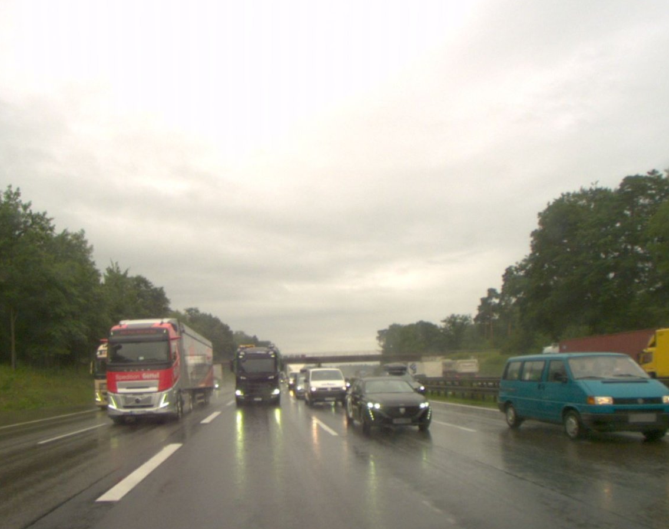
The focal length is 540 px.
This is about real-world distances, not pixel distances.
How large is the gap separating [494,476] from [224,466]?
15.1ft

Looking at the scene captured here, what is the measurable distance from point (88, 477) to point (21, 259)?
3387 centimetres

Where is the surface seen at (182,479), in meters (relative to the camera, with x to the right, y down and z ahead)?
(-2.54, 3.52, 8.12)

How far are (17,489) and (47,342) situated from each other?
1514 inches

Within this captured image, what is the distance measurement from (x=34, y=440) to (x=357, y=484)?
11155 millimetres

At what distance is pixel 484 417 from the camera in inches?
714

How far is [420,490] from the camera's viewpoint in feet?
23.8

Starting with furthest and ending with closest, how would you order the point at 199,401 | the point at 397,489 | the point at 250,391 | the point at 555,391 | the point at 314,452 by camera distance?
the point at 250,391, the point at 199,401, the point at 555,391, the point at 314,452, the point at 397,489

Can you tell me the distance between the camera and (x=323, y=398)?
25.8m

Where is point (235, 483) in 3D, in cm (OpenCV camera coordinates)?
(-157, 338, 774)

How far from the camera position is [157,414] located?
17.3 metres

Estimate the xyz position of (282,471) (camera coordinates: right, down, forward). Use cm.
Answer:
(-91, 351, 862)

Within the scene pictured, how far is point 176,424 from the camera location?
58.9 ft

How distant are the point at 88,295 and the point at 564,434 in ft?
155

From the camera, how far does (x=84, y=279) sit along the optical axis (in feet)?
166

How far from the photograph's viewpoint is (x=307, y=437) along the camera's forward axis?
1325 cm

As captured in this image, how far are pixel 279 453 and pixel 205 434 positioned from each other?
4657 millimetres

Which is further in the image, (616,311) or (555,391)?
(616,311)

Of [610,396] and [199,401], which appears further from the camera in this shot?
[199,401]

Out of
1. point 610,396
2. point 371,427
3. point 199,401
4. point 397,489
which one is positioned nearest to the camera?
point 397,489

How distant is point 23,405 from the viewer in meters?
29.3

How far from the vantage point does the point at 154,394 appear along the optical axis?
17483 mm

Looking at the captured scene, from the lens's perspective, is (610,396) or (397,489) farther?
(610,396)
